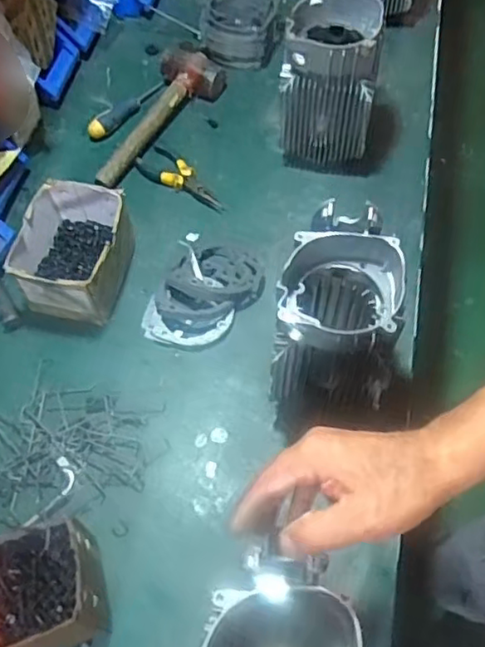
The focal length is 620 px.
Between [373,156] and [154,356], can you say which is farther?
[373,156]

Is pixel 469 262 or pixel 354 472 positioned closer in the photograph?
pixel 354 472

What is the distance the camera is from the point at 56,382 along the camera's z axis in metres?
0.753

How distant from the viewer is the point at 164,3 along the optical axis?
108.0cm

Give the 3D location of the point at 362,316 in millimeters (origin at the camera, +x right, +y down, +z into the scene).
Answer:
(126, -7, 652)

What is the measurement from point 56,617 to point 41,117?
0.725m

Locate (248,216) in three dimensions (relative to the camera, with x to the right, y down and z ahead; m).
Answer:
(0.009, -0.151, 0.877)

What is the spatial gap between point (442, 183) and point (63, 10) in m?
1.220

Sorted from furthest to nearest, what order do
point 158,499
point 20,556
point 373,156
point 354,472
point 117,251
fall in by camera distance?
point 373,156, point 117,251, point 158,499, point 20,556, point 354,472

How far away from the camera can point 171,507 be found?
0.685 meters

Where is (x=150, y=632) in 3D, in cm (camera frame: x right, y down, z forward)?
(-9.3, 31.2, 63.1)

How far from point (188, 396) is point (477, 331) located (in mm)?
1073

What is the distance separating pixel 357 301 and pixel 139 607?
387 millimetres

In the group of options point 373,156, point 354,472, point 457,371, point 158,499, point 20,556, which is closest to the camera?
point 354,472

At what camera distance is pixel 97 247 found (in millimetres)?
826

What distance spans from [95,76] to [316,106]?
397 millimetres

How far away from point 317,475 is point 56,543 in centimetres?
29.7

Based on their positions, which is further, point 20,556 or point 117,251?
point 117,251

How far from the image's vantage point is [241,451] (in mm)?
714

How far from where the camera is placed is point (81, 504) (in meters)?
0.675

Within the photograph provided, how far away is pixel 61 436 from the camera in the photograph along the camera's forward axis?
0.718 m

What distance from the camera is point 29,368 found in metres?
0.761

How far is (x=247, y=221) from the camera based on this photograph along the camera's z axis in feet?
2.858
